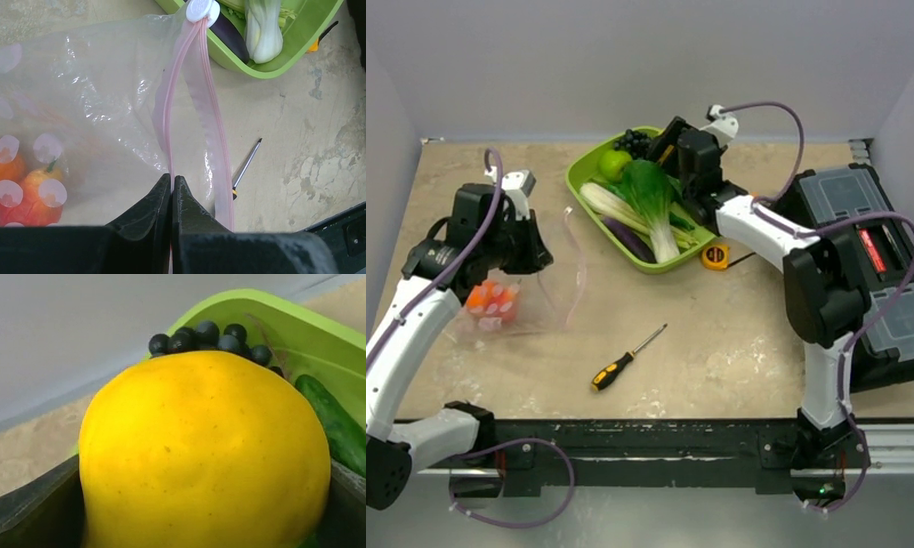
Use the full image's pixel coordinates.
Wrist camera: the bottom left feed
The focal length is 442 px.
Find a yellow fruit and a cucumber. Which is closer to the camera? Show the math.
Yellow fruit: pixel (208, 452), depth ≈ 9.7 cm
Cucumber: pixel (350, 436), depth ≈ 26.2 cm
Depths: 9.7 < 26.2
Closer to the camera: yellow fruit
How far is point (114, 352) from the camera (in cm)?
48.1
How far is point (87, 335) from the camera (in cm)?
45.4
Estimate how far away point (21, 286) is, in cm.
39.1
